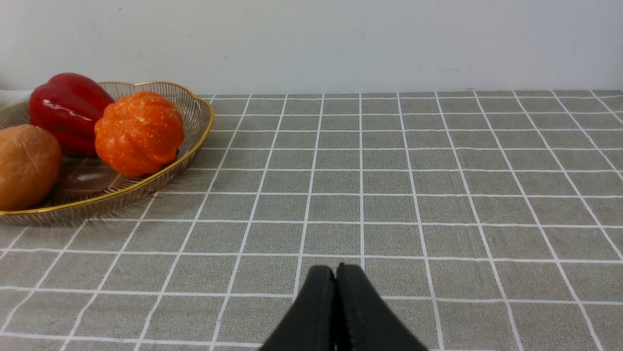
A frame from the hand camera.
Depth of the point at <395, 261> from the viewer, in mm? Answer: 324 mm
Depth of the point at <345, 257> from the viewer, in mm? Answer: 329 mm
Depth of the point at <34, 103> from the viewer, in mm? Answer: 433 mm
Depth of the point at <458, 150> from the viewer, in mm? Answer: 442 mm
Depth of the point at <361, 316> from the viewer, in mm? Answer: 87 mm
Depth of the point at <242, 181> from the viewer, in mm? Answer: 417 mm
